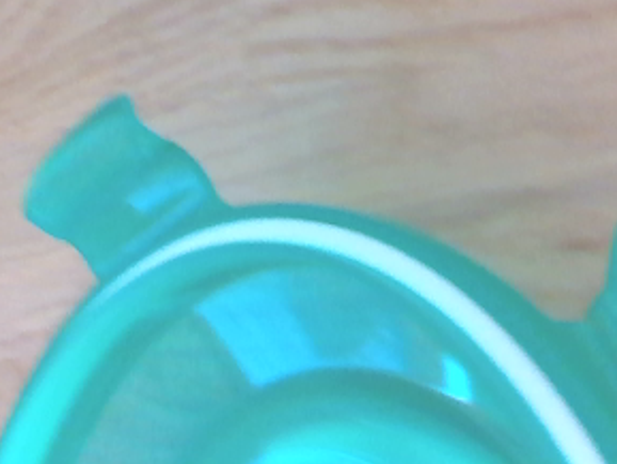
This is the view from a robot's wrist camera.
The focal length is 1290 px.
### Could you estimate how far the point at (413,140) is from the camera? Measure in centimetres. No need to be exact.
Roughly 19cm.

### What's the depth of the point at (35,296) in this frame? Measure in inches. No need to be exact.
Roughly 11in.

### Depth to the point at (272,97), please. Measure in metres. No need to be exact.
Roughly 0.22m.

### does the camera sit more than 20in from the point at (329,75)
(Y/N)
N.

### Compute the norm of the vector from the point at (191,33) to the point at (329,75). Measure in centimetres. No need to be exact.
Roughly 4cm.

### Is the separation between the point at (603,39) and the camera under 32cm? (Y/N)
Y.

